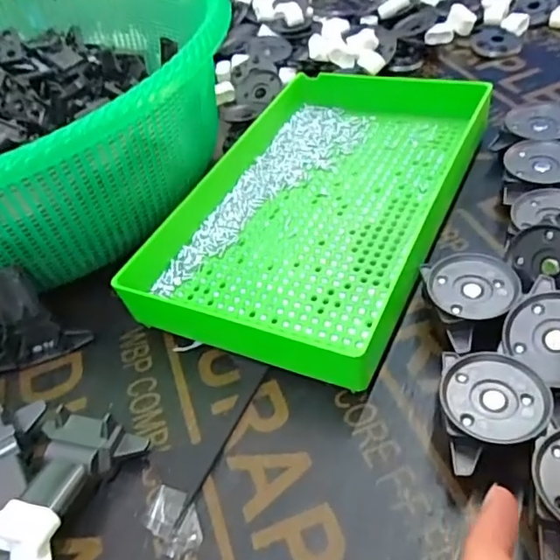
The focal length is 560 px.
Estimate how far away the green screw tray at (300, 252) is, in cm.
36.3
